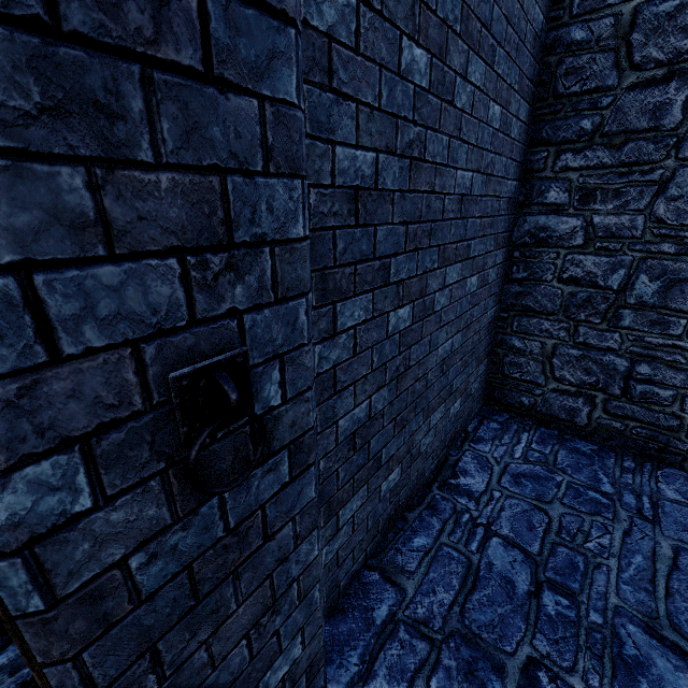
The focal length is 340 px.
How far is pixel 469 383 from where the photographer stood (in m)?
4.39

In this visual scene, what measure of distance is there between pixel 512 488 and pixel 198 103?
14.2 feet

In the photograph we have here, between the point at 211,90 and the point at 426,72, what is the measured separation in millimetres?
1778

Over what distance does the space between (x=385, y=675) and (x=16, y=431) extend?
2.77 metres

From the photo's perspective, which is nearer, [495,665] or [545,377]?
[495,665]

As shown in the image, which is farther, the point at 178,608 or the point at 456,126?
the point at 456,126

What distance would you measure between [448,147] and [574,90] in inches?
97.3

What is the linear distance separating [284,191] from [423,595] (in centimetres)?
314

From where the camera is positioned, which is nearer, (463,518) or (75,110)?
(75,110)

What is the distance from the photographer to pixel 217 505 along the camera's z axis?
111 centimetres

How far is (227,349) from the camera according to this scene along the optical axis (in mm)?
1009

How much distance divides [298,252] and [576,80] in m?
4.41

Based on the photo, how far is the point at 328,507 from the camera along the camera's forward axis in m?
2.28

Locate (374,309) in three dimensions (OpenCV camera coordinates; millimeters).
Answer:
(194, -221, 2176)

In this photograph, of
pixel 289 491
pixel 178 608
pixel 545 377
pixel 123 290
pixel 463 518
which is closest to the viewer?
pixel 123 290

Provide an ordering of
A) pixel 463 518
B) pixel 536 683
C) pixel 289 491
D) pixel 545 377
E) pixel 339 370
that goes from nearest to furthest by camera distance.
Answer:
pixel 289 491 < pixel 339 370 < pixel 536 683 < pixel 463 518 < pixel 545 377

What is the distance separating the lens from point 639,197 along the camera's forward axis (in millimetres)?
3623

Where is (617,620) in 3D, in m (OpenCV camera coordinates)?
(2.07, 2.09, 2.60)

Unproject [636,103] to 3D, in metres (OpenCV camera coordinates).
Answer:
(2.93, -2.40, 3.44)

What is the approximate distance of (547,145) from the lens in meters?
3.96

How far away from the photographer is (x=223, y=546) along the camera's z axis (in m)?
1.17

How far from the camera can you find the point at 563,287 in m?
4.28

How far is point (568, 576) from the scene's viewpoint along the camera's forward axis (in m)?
2.91
